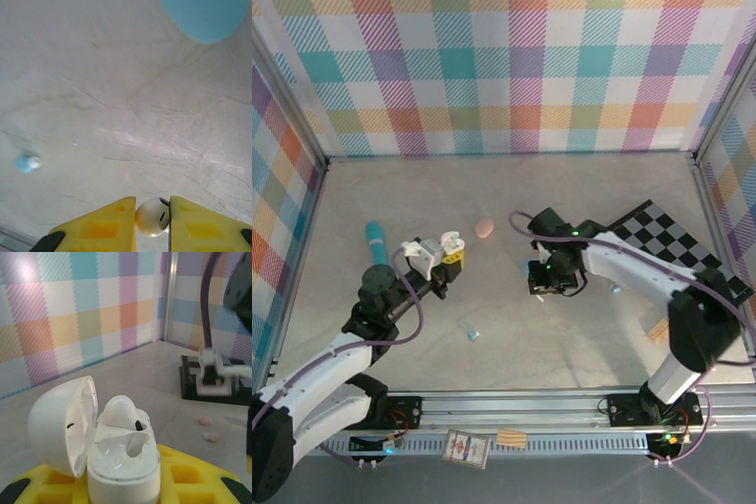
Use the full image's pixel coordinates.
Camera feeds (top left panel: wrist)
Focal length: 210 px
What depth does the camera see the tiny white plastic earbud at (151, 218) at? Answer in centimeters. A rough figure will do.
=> 9 centimeters
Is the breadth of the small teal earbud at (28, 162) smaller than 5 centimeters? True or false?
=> True
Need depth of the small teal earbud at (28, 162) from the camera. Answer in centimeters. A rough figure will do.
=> 22 centimeters
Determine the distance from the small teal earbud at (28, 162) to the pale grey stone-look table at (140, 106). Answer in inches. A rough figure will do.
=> 6 inches
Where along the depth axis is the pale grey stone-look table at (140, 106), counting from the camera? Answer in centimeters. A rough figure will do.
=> 17 centimeters
